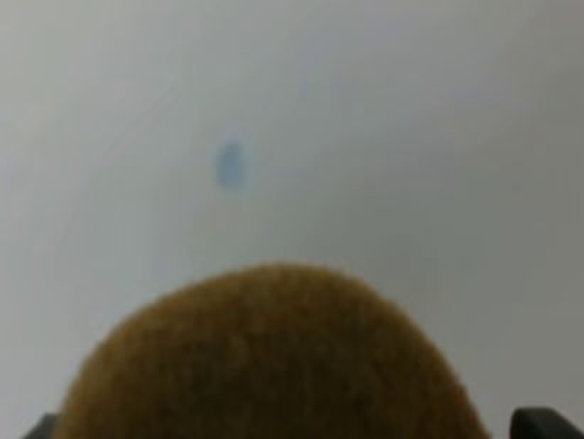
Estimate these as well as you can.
Question: From the camera, how far is the spot at <262, 191>?
Answer: 168 millimetres

Question: If I'm looking through this camera, how far away is the spot at <14, 156>?
Answer: 162 millimetres

Question: What is the distance between the camera and the spot at <121, 260>?
Answer: 170 millimetres

Question: depth of the spot at <485, 148>
Answer: 171 millimetres

Question: Guess how far the spot at <220, 215> is from the lens.
Answer: 169 millimetres

Question: Please report the distance between the lens and the spot at <355, 95>.
Answer: 164 millimetres

